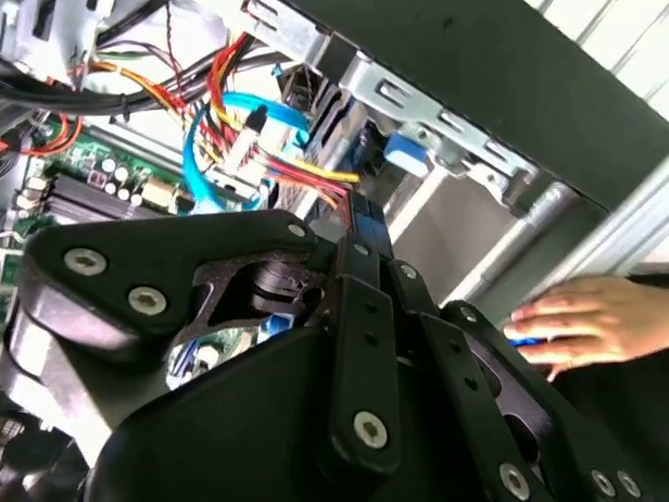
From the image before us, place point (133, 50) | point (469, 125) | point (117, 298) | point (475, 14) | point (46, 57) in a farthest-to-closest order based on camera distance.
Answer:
point (133, 50), point (46, 57), point (469, 125), point (475, 14), point (117, 298)

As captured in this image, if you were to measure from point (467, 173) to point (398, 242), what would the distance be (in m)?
0.14

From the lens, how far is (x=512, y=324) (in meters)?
0.43

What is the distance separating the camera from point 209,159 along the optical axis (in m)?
0.30

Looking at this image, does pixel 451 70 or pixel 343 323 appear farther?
pixel 451 70

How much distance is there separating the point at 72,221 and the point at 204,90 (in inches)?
6.38

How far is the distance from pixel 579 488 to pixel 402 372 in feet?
0.13

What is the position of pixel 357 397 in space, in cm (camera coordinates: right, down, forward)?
(0.4, 2.3, 6.8)

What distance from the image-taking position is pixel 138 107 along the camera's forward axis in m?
0.24

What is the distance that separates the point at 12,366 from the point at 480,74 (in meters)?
0.14

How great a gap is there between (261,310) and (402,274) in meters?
0.04

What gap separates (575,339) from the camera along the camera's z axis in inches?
15.86

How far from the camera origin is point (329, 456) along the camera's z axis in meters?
0.06

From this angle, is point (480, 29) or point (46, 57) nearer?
point (480, 29)

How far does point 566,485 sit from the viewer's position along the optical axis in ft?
0.27

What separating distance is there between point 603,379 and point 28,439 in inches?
27.91

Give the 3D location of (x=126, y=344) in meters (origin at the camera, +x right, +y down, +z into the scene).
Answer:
(-0.032, 0.014, 0.066)

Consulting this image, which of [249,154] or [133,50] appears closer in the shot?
[249,154]

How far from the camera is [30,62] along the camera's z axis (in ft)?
0.73

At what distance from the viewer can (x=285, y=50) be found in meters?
0.13

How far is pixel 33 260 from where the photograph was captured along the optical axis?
6.5 cm

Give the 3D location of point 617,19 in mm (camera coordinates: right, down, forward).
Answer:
(198, -162, 295)

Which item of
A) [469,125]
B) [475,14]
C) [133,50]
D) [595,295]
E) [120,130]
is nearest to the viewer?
[475,14]
